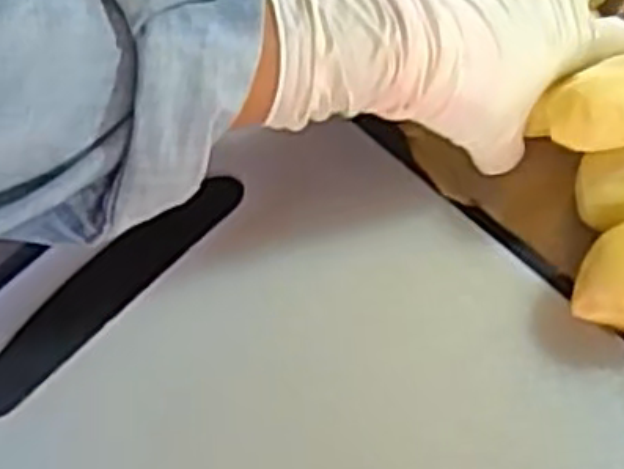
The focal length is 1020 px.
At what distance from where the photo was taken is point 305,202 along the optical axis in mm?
482

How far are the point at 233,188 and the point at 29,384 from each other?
12.9 cm

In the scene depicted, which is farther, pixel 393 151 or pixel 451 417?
pixel 393 151

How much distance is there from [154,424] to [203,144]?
0.16 m

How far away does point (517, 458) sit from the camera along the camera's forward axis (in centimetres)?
43.0

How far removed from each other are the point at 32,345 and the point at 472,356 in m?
0.19

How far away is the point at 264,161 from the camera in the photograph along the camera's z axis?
492mm

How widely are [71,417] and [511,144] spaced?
0.740 feet

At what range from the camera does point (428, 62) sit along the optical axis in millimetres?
392

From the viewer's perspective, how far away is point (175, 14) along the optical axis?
0.32 meters

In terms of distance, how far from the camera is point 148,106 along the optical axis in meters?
0.32

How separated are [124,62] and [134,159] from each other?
3.2cm

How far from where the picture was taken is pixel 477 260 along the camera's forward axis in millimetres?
467

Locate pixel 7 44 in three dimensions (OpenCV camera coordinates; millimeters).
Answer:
(-91, -57, 301)

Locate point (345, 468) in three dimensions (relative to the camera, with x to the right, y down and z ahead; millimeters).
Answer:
(14, 96, 437)

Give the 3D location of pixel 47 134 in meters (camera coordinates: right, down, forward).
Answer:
(-0.082, -0.031, 0.316)

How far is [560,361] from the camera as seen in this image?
0.45 m

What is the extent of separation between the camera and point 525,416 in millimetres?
437

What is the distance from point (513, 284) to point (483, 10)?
124 millimetres
